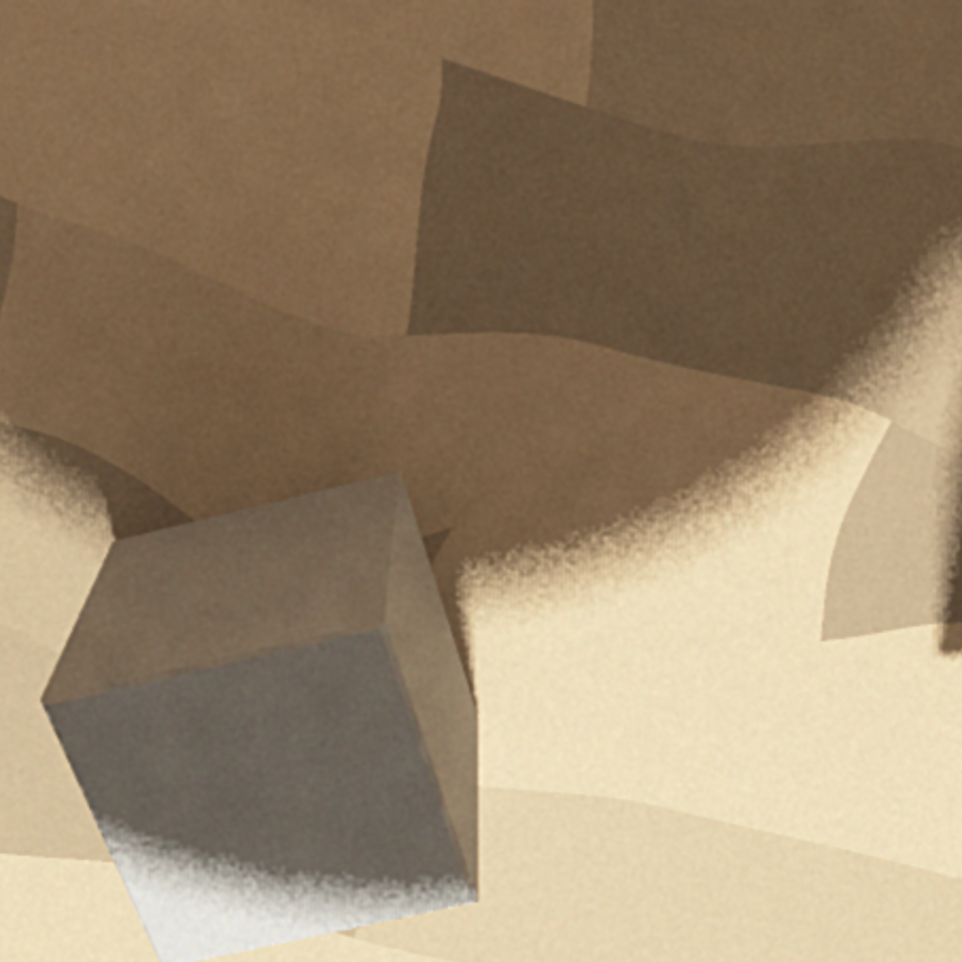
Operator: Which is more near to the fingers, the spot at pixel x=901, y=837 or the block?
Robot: the block
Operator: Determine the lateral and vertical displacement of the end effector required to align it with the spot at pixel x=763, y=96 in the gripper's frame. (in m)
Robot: 0.020 m to the right / 0.036 m up
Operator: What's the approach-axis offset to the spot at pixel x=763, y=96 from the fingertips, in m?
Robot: about 0.014 m
